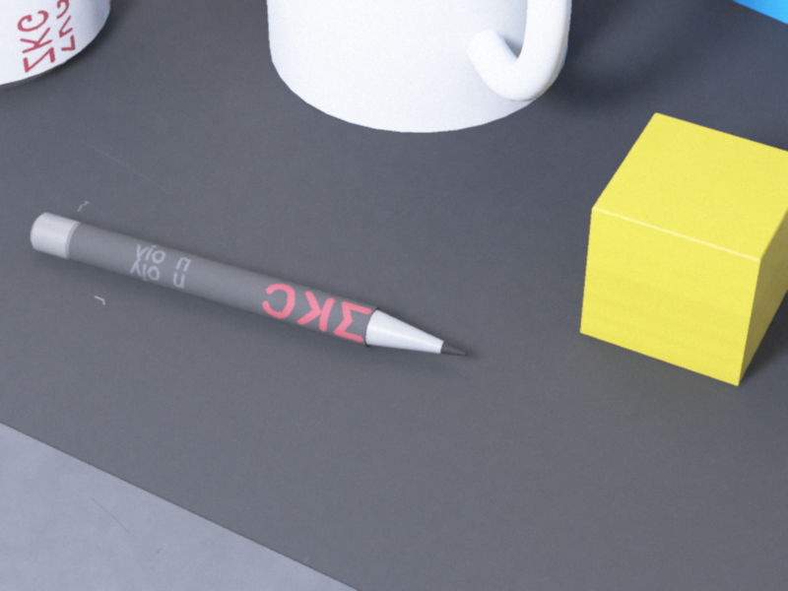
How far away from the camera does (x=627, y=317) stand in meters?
0.42

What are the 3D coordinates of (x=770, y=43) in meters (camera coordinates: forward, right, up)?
(0.518, 0.104, 0.070)

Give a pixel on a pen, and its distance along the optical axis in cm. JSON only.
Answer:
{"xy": [229, 286], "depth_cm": 43.3}

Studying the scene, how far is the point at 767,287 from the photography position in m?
0.42

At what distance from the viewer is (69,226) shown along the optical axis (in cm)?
44.7

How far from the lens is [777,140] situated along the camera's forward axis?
0.49m

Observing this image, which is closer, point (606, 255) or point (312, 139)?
point (606, 255)

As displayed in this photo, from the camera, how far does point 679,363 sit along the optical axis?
1.395ft

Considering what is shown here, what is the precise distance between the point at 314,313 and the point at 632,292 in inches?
2.85

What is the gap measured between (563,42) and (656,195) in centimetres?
4.8

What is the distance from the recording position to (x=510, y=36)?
0.48 meters

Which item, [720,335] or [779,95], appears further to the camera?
[779,95]

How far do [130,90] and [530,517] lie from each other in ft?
0.59

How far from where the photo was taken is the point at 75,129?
49.0cm

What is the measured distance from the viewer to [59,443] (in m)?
0.41

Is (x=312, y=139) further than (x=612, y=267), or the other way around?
(x=312, y=139)

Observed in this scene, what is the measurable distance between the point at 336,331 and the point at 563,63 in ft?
0.41

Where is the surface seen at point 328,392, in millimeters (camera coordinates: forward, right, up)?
(420, -15, -22)
